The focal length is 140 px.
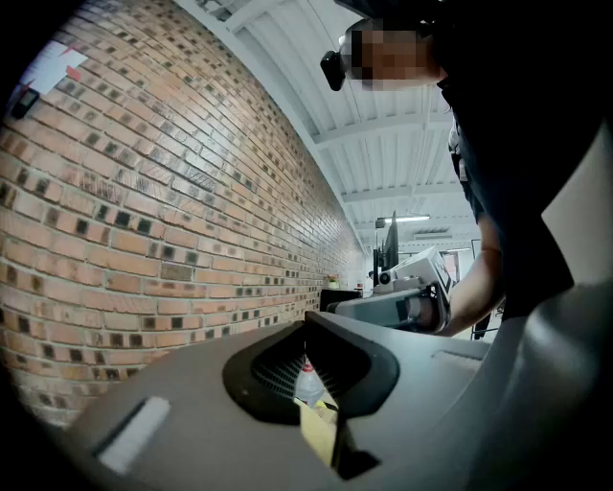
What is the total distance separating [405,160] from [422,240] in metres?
3.555

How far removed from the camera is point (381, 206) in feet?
11.957

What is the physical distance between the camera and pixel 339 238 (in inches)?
102.72

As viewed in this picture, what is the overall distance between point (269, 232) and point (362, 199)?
9.972 feet

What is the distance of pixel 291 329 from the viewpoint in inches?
3.70

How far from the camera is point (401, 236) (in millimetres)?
4420

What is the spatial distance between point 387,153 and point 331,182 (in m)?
1.101

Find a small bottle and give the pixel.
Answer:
(308, 385)

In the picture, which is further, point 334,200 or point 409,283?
point 334,200

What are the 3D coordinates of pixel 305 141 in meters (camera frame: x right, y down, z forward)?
(-0.019, -1.157, 1.436)

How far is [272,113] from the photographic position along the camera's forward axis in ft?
2.990

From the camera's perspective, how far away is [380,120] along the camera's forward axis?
1439 mm

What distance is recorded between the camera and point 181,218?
0.427m

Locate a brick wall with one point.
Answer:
[145, 222]

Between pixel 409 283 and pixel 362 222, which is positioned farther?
pixel 362 222

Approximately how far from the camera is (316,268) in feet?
5.107

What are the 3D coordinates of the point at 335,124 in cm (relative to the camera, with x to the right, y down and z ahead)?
(39.7, -163.9, 163.1)

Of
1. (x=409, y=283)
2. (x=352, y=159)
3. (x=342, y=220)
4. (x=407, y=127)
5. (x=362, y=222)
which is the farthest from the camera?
(x=362, y=222)

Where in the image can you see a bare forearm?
(474, 289)

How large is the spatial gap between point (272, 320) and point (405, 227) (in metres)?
4.889

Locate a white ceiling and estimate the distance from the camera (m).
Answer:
(383, 145), 1.877 m
